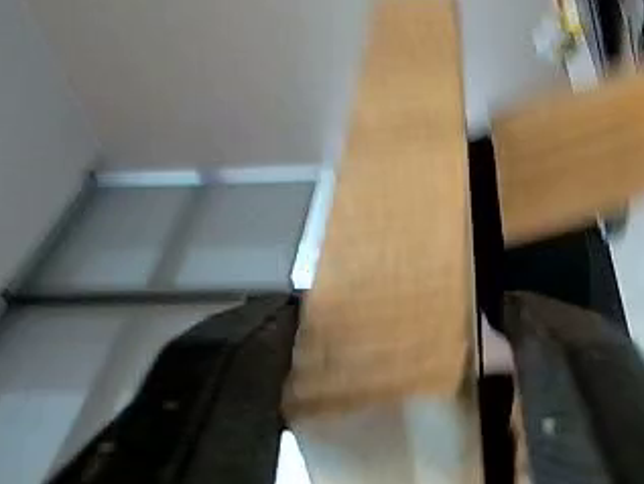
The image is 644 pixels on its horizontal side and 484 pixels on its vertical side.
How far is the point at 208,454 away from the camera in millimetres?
66

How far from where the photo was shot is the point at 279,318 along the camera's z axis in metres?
0.087

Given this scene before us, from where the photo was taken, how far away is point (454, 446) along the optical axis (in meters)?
0.086

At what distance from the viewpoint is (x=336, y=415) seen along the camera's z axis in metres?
0.086

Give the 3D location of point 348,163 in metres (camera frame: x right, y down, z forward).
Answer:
(0.005, -0.015, 0.124)

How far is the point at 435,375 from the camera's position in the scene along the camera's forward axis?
0.085 metres

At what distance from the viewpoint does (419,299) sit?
9.6 centimetres

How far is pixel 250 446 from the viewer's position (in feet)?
0.248

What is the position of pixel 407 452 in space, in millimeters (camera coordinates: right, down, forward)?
(12, 31, 88)

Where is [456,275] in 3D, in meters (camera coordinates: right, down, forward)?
(0.022, 0.005, 0.097)

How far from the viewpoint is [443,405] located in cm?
8.2

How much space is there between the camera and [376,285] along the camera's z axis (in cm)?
10.0
